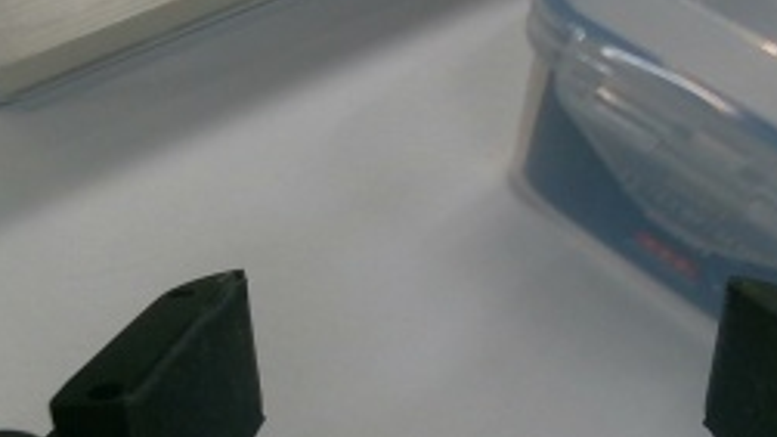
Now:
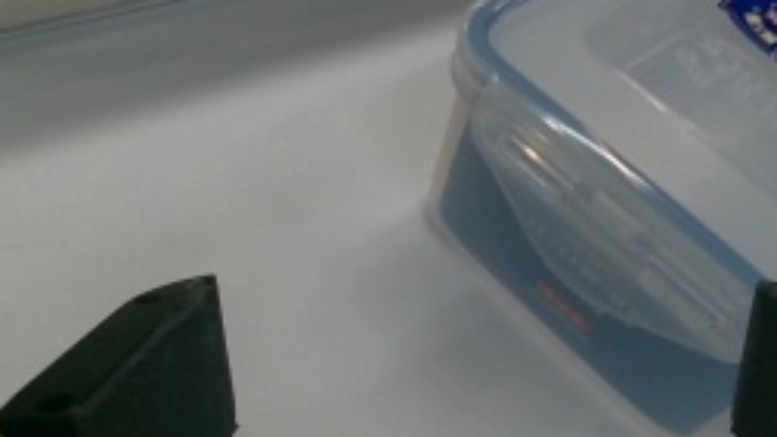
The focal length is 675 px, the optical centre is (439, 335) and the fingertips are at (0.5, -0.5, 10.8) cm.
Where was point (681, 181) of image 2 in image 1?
out of view
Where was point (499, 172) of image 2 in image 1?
[588, 126]
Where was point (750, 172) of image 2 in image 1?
out of view
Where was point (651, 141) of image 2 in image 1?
[742, 70]
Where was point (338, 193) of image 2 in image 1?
[423, 171]
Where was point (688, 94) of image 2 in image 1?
[775, 17]
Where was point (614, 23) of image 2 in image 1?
out of view
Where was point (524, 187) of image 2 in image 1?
[616, 138]
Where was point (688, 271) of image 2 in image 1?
out of view
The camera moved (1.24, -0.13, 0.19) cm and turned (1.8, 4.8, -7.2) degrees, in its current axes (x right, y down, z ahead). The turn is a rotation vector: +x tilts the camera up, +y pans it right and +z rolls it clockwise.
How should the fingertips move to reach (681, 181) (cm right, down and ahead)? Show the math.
Same point in image 1: out of view, so can't triangulate
Estimated depth ≈ 14.4 cm
Right of the camera = (x - centre x) · depth / focal length = (681 - 439) · 14.4 / 675 = 5.2 cm
Down from the camera = (y - centre y) · depth / focal length = (181 - 335) · 14.4 / 675 = -3.3 cm
From the fingertips = (right, down, depth) - fingertips = (5.2, -3.3, 14.4) - (0.5, -0.5, 10.8) = (4.7, -2.8, 3.6) cm
Between the fingers? no
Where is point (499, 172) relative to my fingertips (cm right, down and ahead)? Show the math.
Same point in image 1: (588, 126)
Lens distortion: small
Without the rotation = (588, 126) rotated by (-1.8, -4.8, 7.2) degrees = (552, 168)
Shift in x = 552 - 499 = 53 px
Pixels from centre = 552 - 439 = 113 px
Depth = (focal length · move right - pixels from centre · move ahead) / shift = (675 · 1.24 - 113 · 0.19) / 53 = (837 - 21.47) / 53 = 815.53 / 53 = 15.4 cm
Right of the camera = (x - centre x) · depth / focal length = (499 - 439) · 15.4 / 675 = 1.4 cm
Down from the camera = (y - centre y) · depth / focal length = (172 - 335) · 15.4 / 675 = -3.7 cm
From the fingertips = (right, down, depth) - fingertips = (1.4, -3.7, 15.4) - (0.5, -0.5, 10.8) = (0.9, -3.2, 4.6) cm
Between the fingers? no
